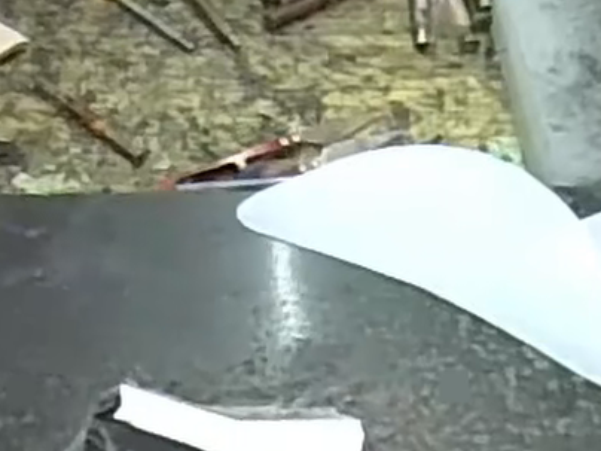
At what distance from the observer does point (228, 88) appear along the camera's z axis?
498 millimetres

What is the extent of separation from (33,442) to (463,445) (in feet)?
0.469

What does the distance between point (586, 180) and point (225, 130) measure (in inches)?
6.17

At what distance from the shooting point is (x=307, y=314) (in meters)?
0.392

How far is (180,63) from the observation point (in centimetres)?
50.7

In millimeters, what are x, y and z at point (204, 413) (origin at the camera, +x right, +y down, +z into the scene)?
(-30, 57, 330)

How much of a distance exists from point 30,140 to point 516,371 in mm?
234

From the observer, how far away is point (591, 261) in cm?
41.3

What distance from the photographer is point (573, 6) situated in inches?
19.78

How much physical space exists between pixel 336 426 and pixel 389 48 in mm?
241

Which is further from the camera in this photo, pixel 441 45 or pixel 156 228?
pixel 441 45

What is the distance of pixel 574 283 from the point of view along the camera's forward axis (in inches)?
16.00

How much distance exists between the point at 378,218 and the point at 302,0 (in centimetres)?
16.4

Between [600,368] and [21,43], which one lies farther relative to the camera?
[21,43]

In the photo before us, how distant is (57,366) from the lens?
14.55 inches

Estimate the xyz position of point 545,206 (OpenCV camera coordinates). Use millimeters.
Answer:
(95, -9, 428)

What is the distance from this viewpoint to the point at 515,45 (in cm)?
49.3

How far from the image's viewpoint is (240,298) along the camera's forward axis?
0.392 m

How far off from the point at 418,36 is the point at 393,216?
0.467 ft

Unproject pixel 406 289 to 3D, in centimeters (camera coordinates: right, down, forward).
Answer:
(3.9, 2.3, 40.2)
